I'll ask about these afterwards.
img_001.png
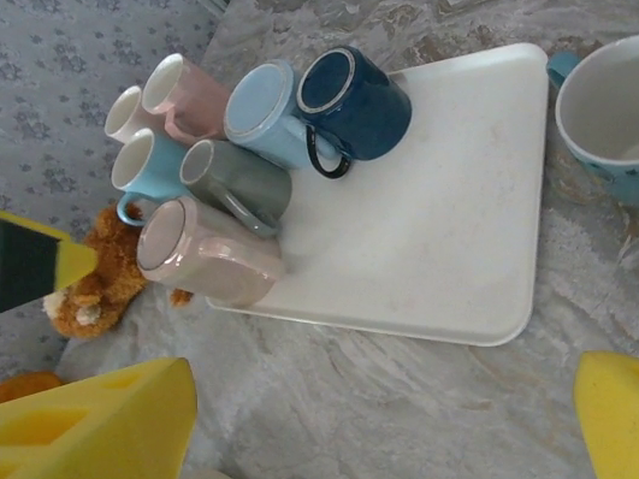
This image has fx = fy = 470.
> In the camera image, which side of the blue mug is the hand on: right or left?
left
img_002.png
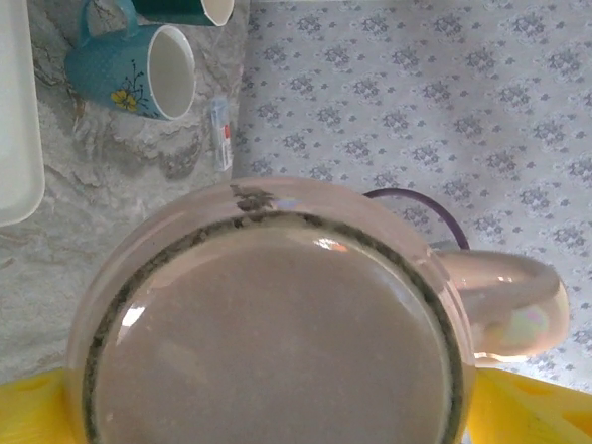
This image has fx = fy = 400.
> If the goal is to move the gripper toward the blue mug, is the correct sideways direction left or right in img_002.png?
left
